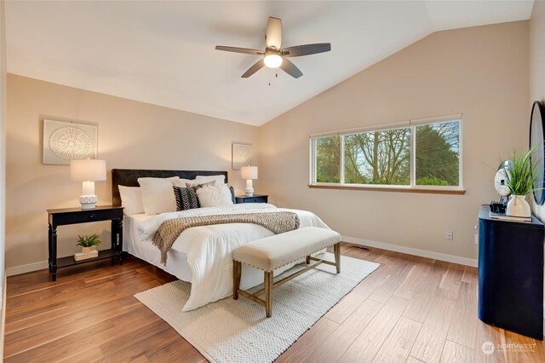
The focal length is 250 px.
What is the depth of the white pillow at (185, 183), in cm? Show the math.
Edge pixels: (173, 181), (195, 183)
Actual size ~ 34.7 cm
Size in the image = sqrt((195 - 173)**2 + (183 - 181)**2) = 22 px
Depth = focal length * actual size / size in the image = 250 * 34.7 / 22 = 394.3 cm
